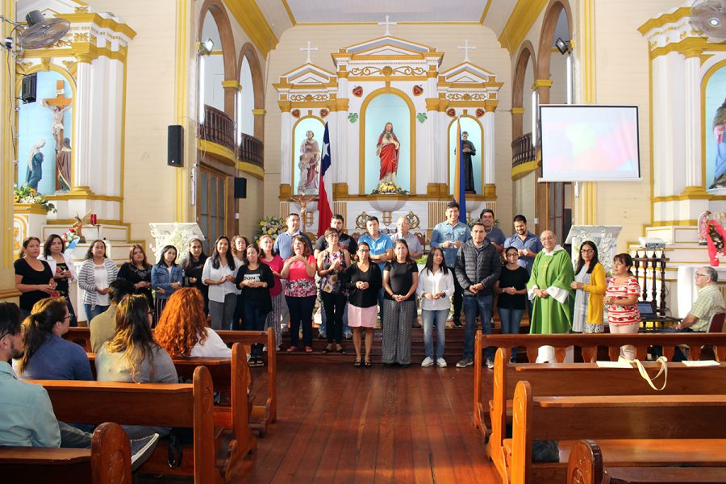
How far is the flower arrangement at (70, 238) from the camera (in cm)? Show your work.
Edge pixels: (72, 228), (72, 250)
Physical size ≈ 28.0 cm
Size in pixels = 250 − 228 = 22 px
Focal length ≈ 600 px
Distance = focal length × physical size / size in pixels = 600 × 28.0 / 22 = 763.6 cm
